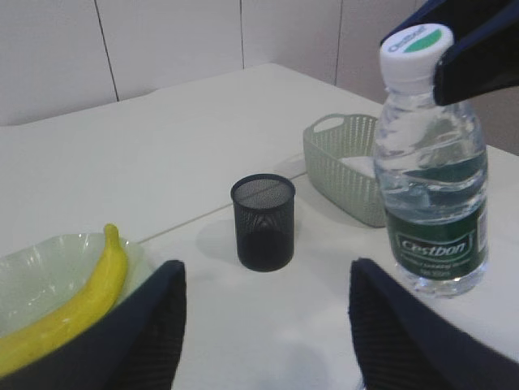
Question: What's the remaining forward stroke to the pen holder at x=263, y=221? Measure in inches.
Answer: 13.2in.

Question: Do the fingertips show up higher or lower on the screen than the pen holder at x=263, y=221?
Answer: Lower.

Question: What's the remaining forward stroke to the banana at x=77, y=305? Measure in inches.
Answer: 10.5in.

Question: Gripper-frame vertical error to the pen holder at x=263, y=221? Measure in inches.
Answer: Down by 5.8in.

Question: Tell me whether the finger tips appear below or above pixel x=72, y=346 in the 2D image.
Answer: Above.

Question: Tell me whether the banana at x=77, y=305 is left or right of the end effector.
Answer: Left.

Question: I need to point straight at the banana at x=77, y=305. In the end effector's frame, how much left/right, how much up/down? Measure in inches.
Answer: Left by 8.1in; down by 8.5in.

